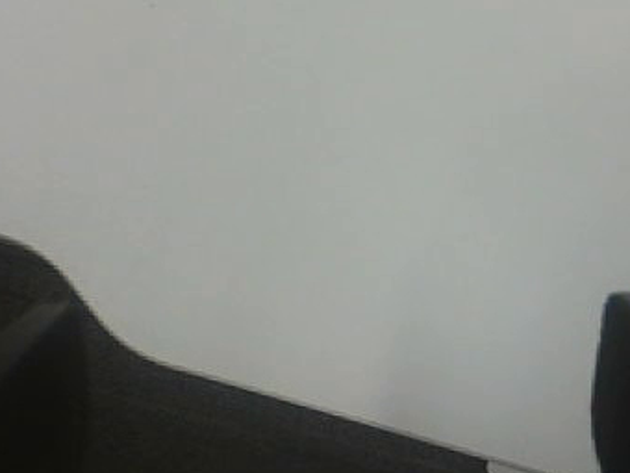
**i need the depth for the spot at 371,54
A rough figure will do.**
The camera depth at the spot at 371,54 is 330 millimetres.

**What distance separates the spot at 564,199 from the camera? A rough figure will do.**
The camera is separated from the spot at 564,199 by 319 millimetres.

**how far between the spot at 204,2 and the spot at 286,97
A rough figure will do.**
The spot at 286,97 lies at a distance from the spot at 204,2 of about 48 millimetres.

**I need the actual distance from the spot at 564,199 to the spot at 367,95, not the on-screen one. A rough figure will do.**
The spot at 564,199 and the spot at 367,95 sit about 77 millimetres from each other.

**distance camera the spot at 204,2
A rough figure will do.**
Relative to the camera, the spot at 204,2 sits at a depth of 334 millimetres.

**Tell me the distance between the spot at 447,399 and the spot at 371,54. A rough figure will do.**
Going straight from the spot at 447,399 to the spot at 371,54 covers 122 millimetres.

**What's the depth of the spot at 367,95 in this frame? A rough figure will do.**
The spot at 367,95 sits 327 millimetres from the camera.

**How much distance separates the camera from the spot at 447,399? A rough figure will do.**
The distance between the camera and the spot at 447,399 comes out to 308 millimetres.

